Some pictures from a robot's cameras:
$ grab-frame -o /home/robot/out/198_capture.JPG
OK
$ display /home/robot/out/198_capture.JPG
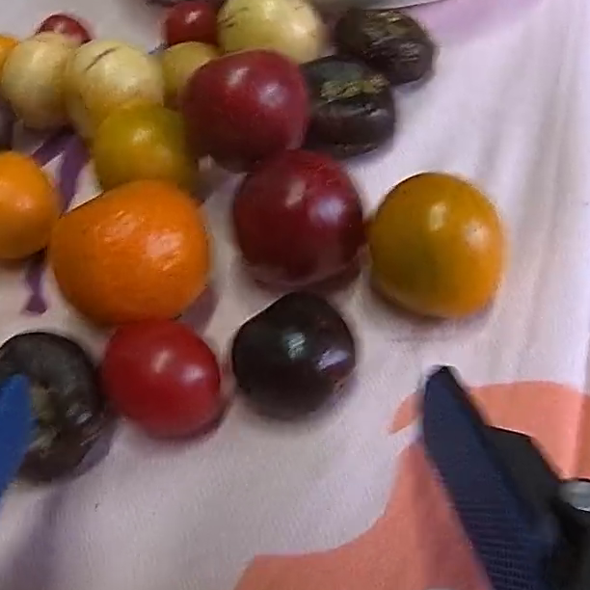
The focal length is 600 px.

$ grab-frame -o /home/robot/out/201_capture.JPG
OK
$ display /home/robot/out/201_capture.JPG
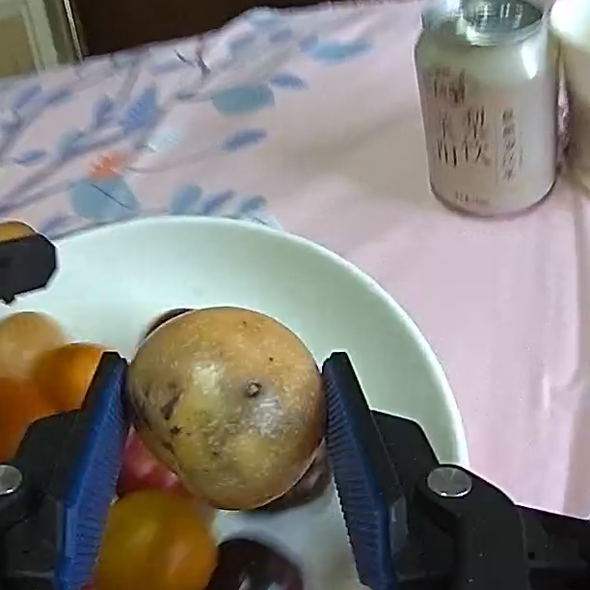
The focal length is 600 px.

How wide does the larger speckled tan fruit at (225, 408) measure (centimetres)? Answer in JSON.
{"result_cm": 4.2}
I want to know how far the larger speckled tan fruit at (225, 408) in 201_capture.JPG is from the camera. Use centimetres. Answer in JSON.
{"result_cm": 10.5}
